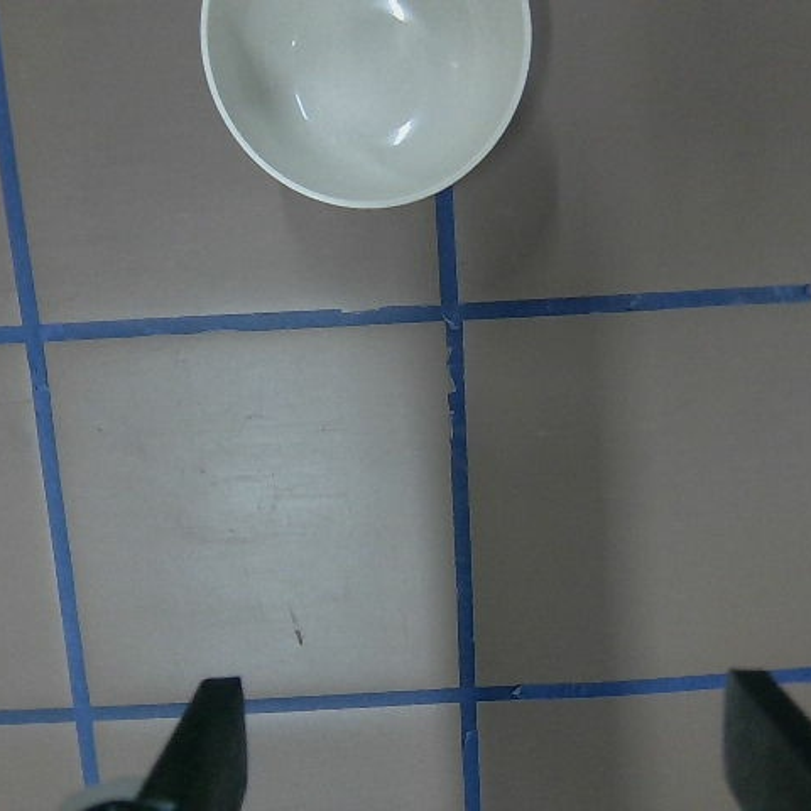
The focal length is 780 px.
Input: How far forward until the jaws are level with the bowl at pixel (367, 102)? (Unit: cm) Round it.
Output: Approx. 29 cm
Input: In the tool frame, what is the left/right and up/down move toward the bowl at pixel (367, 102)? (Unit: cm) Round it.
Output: 4 cm to the left, then 19 cm up
